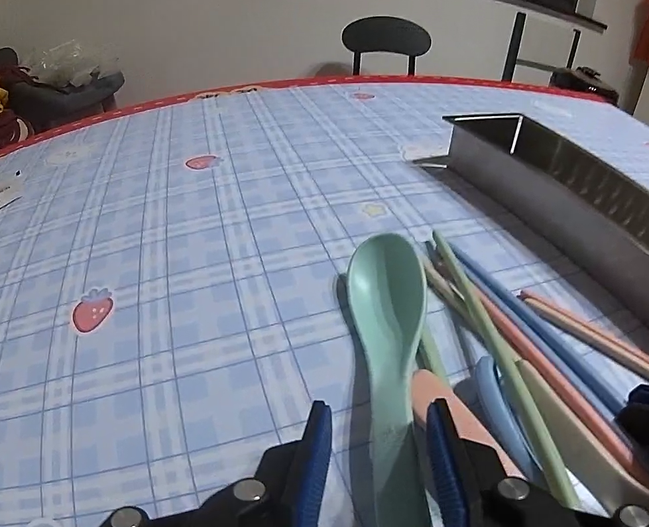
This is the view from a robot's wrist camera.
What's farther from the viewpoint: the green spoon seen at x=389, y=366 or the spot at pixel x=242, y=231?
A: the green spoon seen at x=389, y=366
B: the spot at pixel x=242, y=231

B

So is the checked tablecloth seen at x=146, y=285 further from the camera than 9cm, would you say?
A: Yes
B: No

A

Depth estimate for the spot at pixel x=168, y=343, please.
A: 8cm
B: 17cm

B

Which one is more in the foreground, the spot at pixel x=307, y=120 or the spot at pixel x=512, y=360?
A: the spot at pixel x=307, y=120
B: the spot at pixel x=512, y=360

B

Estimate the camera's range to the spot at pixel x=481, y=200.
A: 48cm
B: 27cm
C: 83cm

B

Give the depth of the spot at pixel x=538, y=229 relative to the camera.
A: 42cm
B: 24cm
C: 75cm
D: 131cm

B

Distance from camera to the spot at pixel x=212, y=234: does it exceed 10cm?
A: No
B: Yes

B

